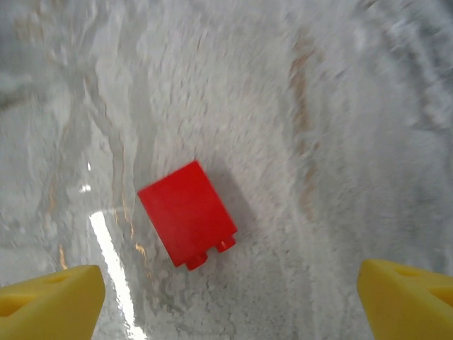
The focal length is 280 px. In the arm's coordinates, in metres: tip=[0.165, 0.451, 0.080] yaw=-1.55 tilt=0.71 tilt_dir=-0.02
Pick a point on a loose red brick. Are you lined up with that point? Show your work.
Loose red brick: at (187, 212)
Spot straight below the gripper: (227, 264)
Offset right in the picture: about -0.017 m
Offset up in the picture: about 0.024 m
Picture right, in the arm's axes = (cos(yaw), sin(yaw)) = (cos(-1.55), sin(-1.55)) = (0.021, -1.000)
Picture up, in the arm's axes = (-sin(yaw), cos(yaw)) = (1.000, 0.021)
Move = offset right * picture right + offset up * picture up = -0.017 * (0.021, -1.000) + 0.024 * (1.000, 0.021) = (0.024, 0.018) m
Target = tip + move = (0.165, 0.451) + (0.024, 0.018) = (0.189, 0.469) m
Length of the move = sqrt(0.024^2 + 0.018^2) = 0.030 m
Lined up (within 0.02 m)? 0.030 >= 0.02, so no
